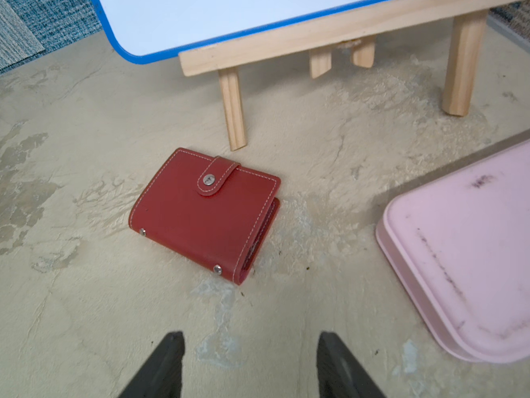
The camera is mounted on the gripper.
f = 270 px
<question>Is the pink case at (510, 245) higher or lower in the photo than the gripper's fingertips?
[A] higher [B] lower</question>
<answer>[A] higher</answer>
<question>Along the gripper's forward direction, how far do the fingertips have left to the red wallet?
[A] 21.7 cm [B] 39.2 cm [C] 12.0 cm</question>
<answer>[C] 12.0 cm</answer>
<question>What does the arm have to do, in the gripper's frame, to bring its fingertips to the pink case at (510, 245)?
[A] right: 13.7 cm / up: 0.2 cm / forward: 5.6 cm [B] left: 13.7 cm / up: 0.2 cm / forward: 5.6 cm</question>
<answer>[A] right: 13.7 cm / up: 0.2 cm / forward: 5.6 cm</answer>
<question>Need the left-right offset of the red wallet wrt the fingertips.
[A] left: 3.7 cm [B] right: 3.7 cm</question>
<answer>[A] left: 3.7 cm</answer>
